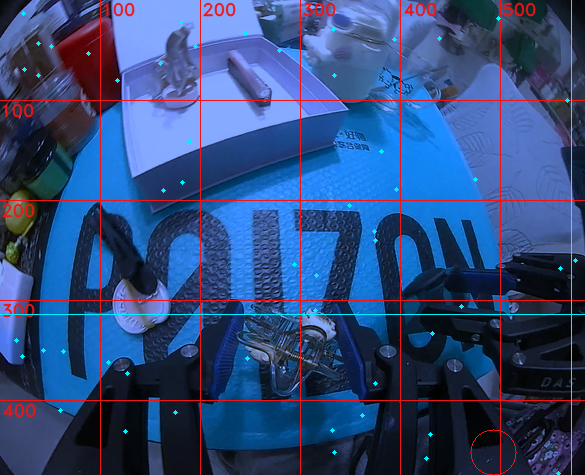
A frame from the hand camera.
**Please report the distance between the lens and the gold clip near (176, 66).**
Somewhere near 199 mm.

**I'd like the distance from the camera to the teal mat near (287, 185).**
It's roughly 239 mm from the lens.

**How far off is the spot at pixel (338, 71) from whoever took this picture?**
About 252 mm from the camera.

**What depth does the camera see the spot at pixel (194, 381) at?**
63 mm from the camera.

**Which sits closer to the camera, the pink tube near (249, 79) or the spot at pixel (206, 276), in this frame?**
It looks like the spot at pixel (206, 276) is nearer.

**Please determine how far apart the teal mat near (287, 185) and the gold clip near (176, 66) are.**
The distance is about 203 mm.

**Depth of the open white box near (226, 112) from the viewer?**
The camera is 263 mm from the open white box near (226, 112).

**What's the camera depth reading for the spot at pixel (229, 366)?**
It's 84 mm away.

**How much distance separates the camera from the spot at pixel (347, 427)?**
Estimated at 158 mm.

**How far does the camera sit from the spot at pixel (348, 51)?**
I'd say 219 mm.

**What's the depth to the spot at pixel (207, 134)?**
The spot at pixel (207, 134) sits about 245 mm away.

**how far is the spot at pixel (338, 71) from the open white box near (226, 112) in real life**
Somewhere around 158 mm.

